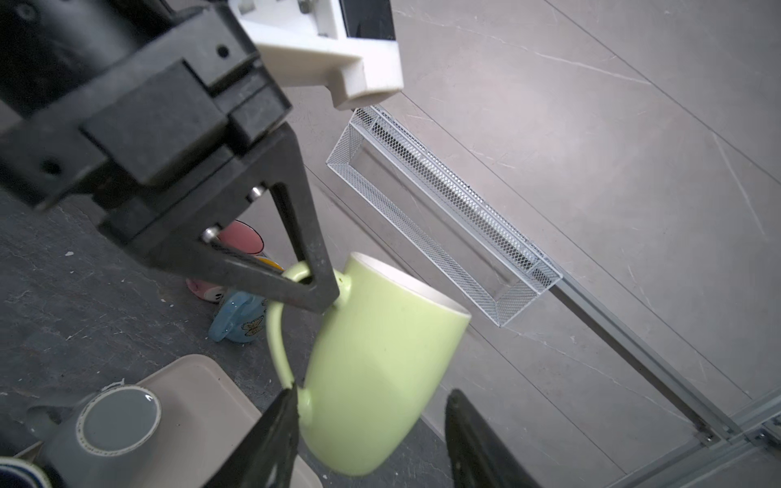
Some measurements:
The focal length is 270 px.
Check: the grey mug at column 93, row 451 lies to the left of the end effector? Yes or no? Yes
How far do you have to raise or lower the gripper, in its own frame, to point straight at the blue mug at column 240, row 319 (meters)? The gripper should go 0.203 m down.
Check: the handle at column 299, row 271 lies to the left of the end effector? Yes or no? Yes
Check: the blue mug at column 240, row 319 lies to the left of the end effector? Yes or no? Yes
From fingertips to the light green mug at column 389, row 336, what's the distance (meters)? Distance is 0.043 m.
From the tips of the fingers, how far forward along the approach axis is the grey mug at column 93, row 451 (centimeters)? The grey mug at column 93, row 451 is 5.4 cm ahead.
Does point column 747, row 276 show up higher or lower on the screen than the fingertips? Point column 747, row 276 is higher in the image.
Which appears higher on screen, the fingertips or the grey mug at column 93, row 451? In the camera image, the fingertips appear higher than the grey mug at column 93, row 451.
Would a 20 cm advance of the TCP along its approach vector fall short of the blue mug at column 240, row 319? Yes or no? Yes
